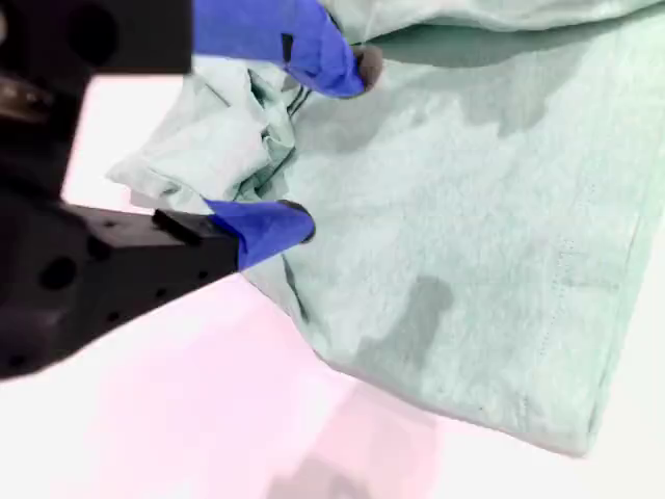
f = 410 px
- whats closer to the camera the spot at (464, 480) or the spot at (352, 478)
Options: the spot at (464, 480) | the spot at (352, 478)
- the spot at (464, 480)
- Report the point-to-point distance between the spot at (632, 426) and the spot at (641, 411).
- 0.004 meters
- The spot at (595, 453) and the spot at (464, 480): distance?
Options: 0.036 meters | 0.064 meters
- 0.036 meters
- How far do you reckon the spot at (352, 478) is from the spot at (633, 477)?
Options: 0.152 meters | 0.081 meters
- 0.081 meters
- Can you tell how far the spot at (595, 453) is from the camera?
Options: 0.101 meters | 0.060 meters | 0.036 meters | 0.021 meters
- 0.101 meters
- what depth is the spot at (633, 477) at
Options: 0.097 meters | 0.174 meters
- 0.097 meters
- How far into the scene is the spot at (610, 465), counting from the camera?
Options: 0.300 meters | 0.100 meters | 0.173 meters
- 0.100 meters
